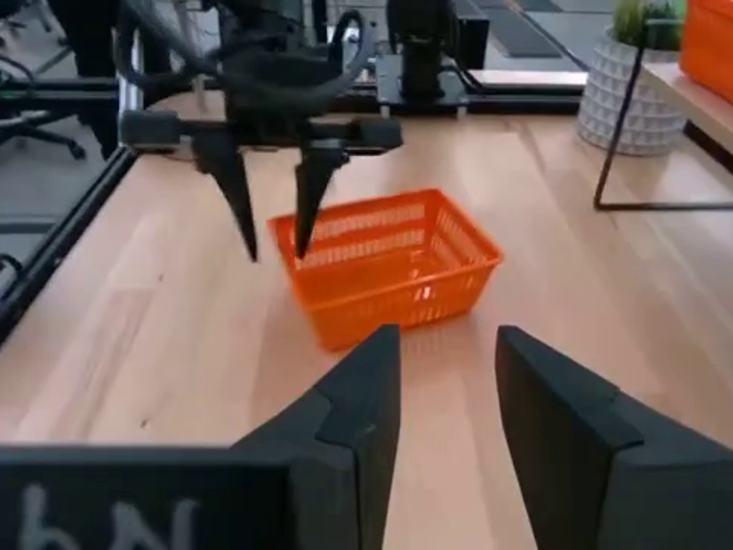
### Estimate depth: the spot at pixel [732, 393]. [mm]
322 millimetres

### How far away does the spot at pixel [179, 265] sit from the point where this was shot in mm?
434 millimetres

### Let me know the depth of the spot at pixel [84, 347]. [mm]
364 millimetres

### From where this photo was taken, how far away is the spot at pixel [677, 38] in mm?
484 millimetres

